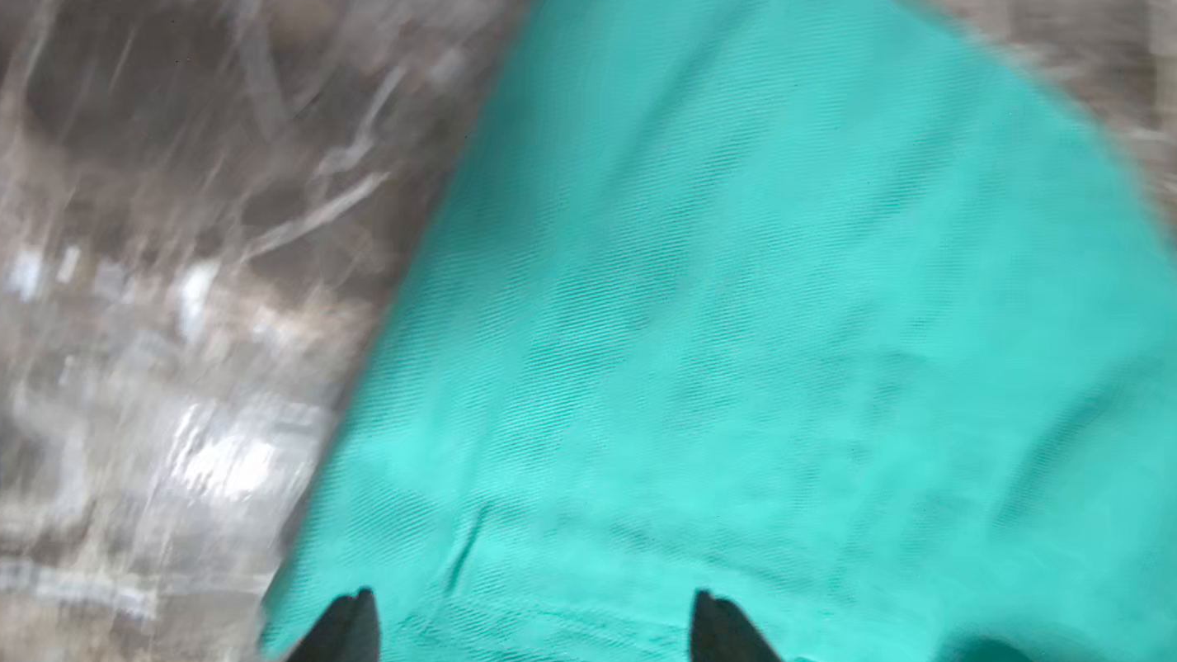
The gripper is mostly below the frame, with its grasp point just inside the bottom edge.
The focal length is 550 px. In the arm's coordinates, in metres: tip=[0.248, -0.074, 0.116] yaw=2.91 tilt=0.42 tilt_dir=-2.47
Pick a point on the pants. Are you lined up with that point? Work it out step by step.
Pants: at (795, 300)
Where the gripper would land: (473, 441)
Error right in the picture ~ 0.113 m
Error up in the picture ~ 0.040 m
Picture right, in the arm's axes = (cos(yaw), sin(yaw)) = (cos(2.91), sin(2.91)) = (-0.973, 0.230)
Picture up, in the arm's axes = (-sin(yaw), cos(yaw)) = (-0.230, -0.973)
Move = error right * picture right + error up * picture up = 0.113 * (-0.973, 0.230) + 0.040 * (-0.230, -0.973) = (-0.119, -0.013) m
Target = tip + move = (0.248, -0.074) + (-0.119, -0.013) = (0.129, -0.087) m
Distance to move = sqrt((-0.119)**2 + (-0.013)**2) = 0.120 m
Lined up (within 0.02 m)? 0.120 >= 0.02, so no
